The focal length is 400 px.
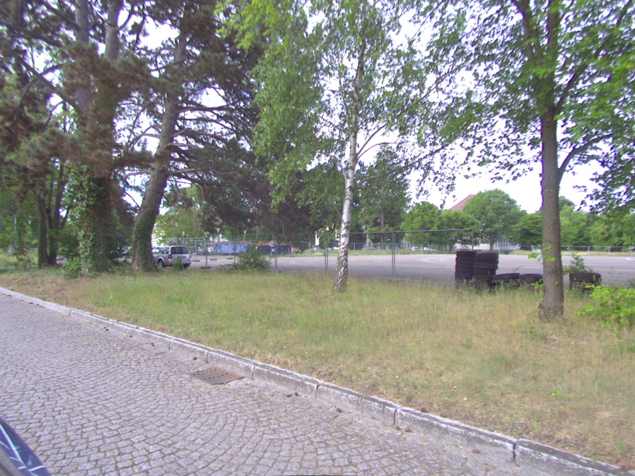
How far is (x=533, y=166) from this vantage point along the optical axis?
691 cm

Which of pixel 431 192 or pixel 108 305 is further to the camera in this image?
pixel 431 192

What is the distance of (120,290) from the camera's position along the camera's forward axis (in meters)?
9.99

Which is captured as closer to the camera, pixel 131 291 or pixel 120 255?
pixel 131 291

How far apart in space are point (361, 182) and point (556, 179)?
4702 millimetres

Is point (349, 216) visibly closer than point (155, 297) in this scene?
No

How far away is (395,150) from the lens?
444 inches

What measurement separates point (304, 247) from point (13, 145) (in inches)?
444

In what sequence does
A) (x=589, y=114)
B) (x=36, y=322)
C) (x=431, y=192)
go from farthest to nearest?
(x=431, y=192), (x=36, y=322), (x=589, y=114)

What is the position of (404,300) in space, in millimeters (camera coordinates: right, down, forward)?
(1905, 1325, 8655)

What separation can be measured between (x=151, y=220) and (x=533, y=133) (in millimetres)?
14882

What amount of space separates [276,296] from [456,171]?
532 cm

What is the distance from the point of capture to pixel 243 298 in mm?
8854

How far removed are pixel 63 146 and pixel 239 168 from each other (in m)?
5.13

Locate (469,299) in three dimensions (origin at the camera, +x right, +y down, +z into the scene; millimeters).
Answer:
(3520, 1382, 9135)

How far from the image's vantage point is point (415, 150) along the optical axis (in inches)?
392

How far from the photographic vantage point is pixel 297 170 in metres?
9.50

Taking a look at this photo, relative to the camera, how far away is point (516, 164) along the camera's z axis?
6.92 m

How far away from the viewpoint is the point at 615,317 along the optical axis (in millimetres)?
5692

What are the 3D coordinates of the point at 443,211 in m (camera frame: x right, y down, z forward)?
(3.07, -0.62, 9.59)

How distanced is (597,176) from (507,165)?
1763 millimetres

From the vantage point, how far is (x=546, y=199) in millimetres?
6235

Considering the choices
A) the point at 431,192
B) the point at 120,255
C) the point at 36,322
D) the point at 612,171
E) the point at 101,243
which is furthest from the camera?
the point at 120,255
